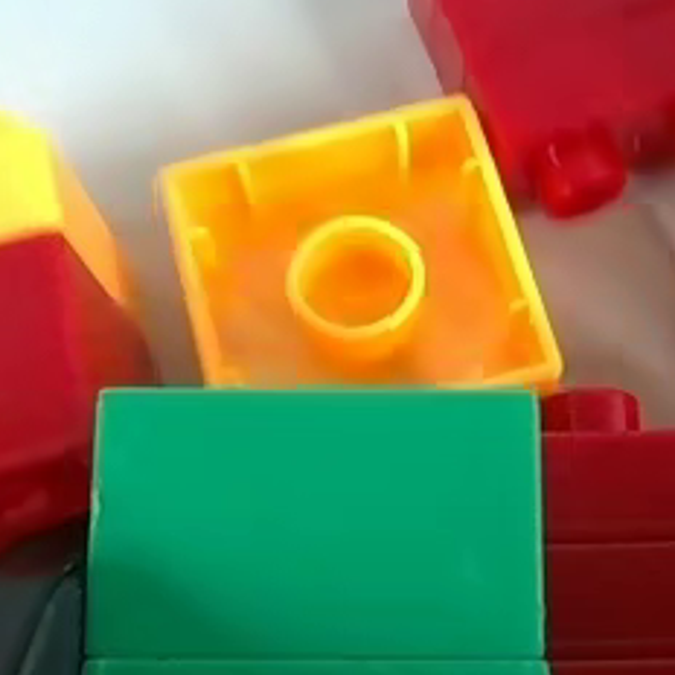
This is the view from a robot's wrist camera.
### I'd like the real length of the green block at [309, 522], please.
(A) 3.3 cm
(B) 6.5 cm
A

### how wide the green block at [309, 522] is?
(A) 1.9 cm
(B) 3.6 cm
A

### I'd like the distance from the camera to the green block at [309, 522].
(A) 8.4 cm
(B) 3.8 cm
A

